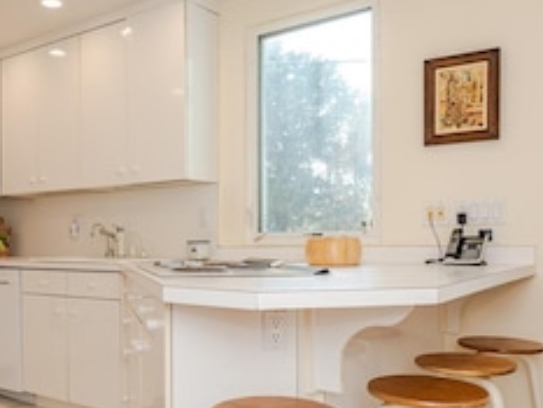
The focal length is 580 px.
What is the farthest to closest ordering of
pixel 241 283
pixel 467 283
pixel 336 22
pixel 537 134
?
pixel 336 22
pixel 537 134
pixel 467 283
pixel 241 283

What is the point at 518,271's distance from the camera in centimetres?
240

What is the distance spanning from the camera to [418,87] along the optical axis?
3105 millimetres

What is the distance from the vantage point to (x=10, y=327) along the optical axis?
3.64m

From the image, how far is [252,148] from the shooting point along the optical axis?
11.9 ft

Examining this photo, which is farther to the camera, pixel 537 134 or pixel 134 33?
pixel 134 33

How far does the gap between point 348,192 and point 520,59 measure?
3.36ft

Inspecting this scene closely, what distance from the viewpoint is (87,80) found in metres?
3.92

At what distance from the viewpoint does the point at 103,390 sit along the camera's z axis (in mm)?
3167

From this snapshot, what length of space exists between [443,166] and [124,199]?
7.30 ft

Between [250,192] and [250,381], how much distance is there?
2.02 metres

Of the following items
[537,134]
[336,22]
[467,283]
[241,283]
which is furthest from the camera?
[336,22]

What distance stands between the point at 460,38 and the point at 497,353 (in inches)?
59.2

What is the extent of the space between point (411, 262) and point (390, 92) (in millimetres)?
889

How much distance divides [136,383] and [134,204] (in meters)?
1.89

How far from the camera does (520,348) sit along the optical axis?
2.40 m

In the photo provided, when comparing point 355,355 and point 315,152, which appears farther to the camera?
point 315,152

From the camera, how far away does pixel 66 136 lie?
159 inches

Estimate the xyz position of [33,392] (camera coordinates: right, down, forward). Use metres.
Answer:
(-1.55, 1.22, 3.51)

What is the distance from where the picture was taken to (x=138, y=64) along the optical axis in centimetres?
367

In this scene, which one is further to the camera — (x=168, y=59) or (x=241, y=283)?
(x=168, y=59)

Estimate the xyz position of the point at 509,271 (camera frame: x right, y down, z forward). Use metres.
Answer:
(0.85, 0.26, 2.26)

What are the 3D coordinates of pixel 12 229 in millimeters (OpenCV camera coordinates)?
(-2250, 229, 4766)
